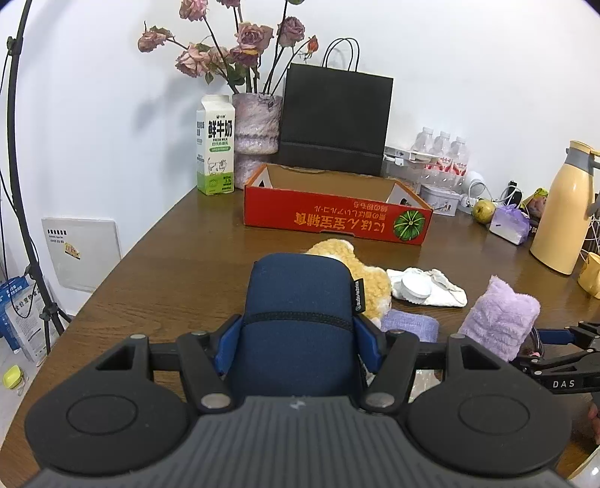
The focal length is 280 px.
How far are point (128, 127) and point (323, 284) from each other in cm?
85.4

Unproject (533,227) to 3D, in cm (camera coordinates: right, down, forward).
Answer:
(73.4, -7.4, 64.4)

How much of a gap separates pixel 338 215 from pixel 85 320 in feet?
1.295

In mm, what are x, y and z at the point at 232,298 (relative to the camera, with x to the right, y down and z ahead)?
(-73, 53, 299)

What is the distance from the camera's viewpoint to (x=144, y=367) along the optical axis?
0.234 feet

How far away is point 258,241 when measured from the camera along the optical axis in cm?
43.3

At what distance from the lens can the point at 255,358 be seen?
4.65 inches

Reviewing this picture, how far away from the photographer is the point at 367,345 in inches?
4.46

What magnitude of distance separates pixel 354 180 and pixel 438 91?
41.5cm

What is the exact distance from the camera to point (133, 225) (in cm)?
83.1

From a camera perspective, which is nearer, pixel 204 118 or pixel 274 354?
pixel 274 354

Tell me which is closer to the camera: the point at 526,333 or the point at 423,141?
the point at 526,333

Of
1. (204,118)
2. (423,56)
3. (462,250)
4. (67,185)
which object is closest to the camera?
(462,250)

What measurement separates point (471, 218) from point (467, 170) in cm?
18.2

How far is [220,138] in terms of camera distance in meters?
0.576

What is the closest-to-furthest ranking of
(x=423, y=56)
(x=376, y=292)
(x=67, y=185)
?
(x=376, y=292) < (x=423, y=56) < (x=67, y=185)

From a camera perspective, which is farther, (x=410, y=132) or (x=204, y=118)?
(x=410, y=132)

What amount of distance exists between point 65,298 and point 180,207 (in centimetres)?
101.4

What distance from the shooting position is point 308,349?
11.9 cm

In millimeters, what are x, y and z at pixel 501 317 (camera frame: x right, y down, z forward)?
(157, 52, 172)

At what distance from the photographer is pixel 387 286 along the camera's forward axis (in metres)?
0.263

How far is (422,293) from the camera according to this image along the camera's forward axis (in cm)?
30.0

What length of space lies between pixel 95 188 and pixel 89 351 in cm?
81.8
